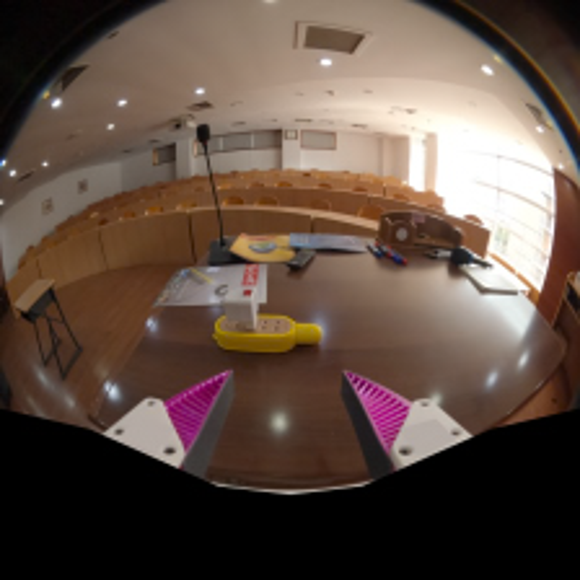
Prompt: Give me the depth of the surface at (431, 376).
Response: Around 11.6 inches

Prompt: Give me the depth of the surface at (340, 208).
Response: Around 122.1 inches

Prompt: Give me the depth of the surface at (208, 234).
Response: Around 108.0 inches

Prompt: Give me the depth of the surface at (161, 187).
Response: Around 195.5 inches

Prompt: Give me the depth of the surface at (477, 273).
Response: Around 24.6 inches

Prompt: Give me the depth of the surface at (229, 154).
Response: Around 241.5 inches

